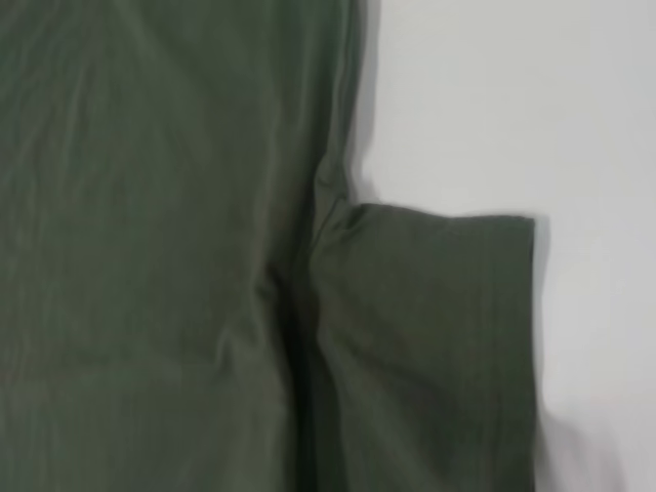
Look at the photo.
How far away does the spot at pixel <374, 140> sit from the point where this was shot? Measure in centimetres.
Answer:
30.7
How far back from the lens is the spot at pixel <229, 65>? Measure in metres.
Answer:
0.369
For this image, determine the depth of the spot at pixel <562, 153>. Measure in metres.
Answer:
0.260
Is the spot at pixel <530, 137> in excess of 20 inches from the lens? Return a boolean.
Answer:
False
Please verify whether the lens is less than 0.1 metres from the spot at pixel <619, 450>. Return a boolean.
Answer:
False
